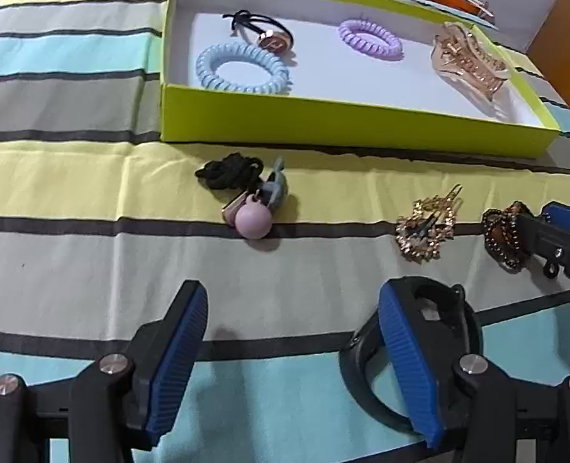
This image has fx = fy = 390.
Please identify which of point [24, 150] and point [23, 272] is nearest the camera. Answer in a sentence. Pretty sure it's point [23, 272].
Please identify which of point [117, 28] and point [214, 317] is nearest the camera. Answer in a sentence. Pretty sure it's point [214, 317].
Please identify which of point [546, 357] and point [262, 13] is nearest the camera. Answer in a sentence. Pretty sure it's point [546, 357].
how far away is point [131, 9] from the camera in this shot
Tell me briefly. 24 cm, roughly.
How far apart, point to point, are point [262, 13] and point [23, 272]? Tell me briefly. Close to 25 cm.
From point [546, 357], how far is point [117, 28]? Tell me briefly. About 33 cm.
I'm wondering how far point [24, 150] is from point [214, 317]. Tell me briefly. Best guess: 12 cm.
